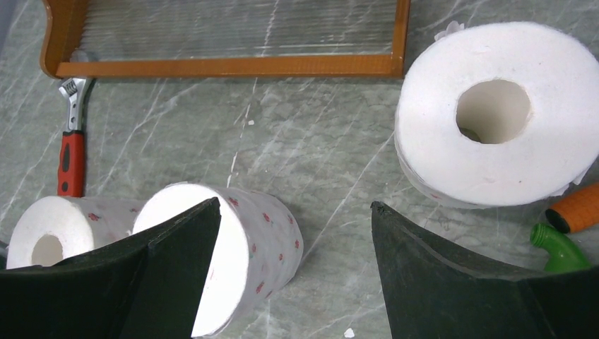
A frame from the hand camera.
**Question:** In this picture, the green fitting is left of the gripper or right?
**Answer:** Right.

